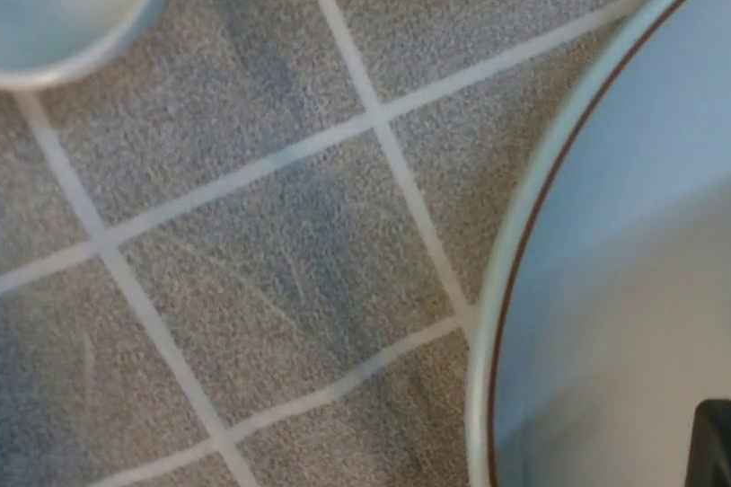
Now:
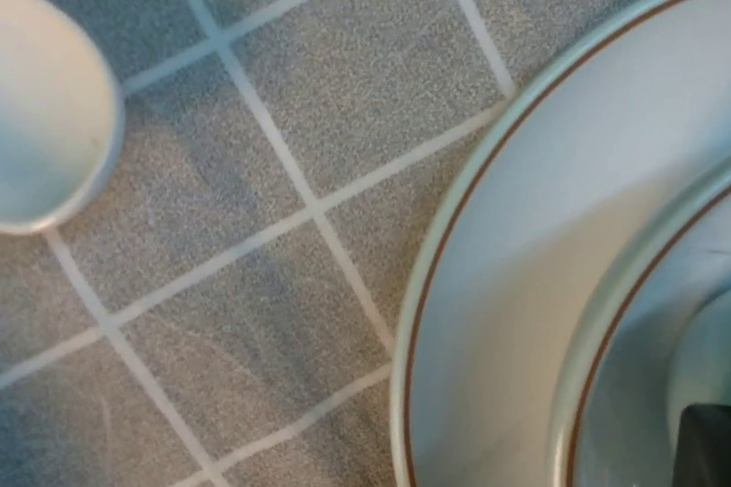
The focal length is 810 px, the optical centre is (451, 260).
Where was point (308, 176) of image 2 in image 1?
[372, 73]
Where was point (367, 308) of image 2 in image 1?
[431, 247]
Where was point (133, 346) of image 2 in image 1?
[135, 271]
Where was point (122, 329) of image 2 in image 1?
[122, 248]
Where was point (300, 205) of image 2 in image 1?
[359, 109]
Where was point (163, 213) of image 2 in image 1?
[189, 100]
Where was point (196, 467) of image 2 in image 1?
[202, 435]
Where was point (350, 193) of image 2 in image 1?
[423, 99]
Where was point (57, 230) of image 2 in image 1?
[45, 107]
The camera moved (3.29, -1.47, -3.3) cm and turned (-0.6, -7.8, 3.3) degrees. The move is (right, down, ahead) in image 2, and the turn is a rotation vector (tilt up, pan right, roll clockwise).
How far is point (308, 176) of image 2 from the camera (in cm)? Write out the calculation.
Same point in image 1: (372, 73)
Lens distortion: small
Corrected for the turn = (372, 73) rotated by (0.6, 7.8, -3.3) degrees = (472, 67)
Disparity in x = 472 - 308 = 164 px
Pixels from centre = 472 - 451 = 21 px
Depth = (focal length * move right - pixels from centre * move ahead) / disparity = (810 * 3.29 - 21 * (-3.3)) / 164 = (2664.9 - (-69.3)) / 164 = 2734.2 / 164 = 16.7 cm
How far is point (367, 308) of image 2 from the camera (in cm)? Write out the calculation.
Same point in image 1: (431, 247)
Lens distortion: small
Corrected for the turn = (431, 247) rotated by (0.6, 7.8, -3.3) degrees = (541, 236)
Disparity in x = 541 - 367 = 174 px
Pixels from centre = 541 - 451 = 90 px
Depth = (focal length * move right - pixels from centre * move ahead) / disparity = (810 * 3.29 - 90 * (-3.3)) / 174 = (2664.9 - (-297)) / 174 = 2961.9 / 174 = 17.0 cm
